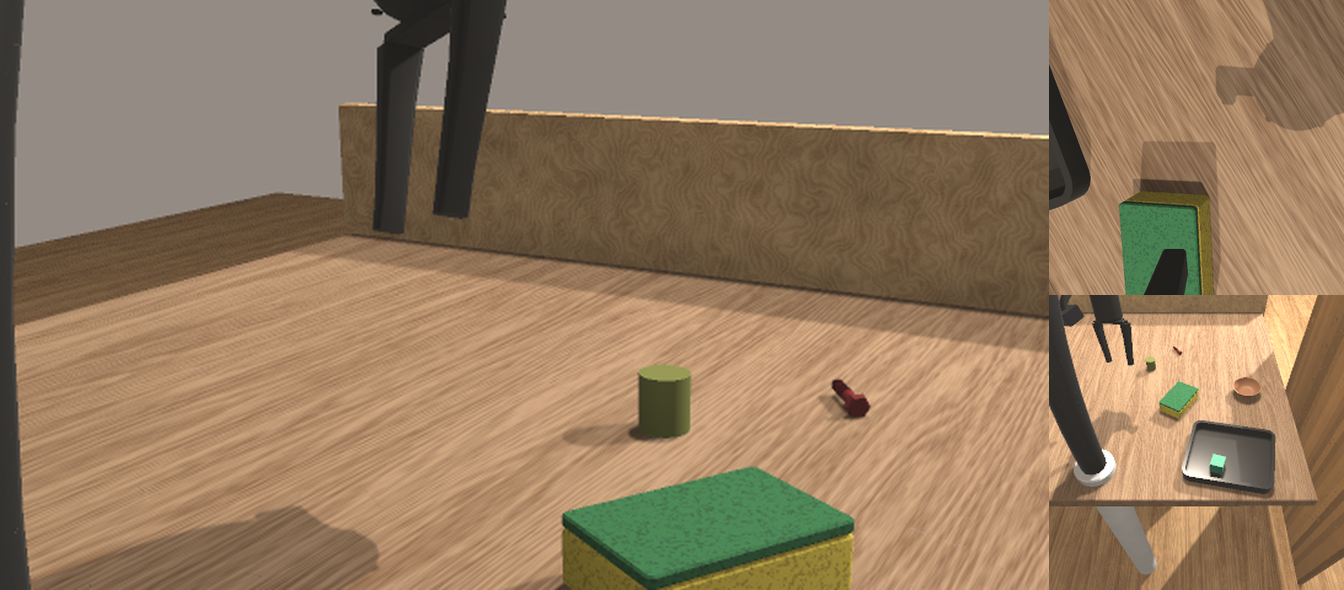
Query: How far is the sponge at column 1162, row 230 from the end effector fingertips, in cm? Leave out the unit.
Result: 15.8
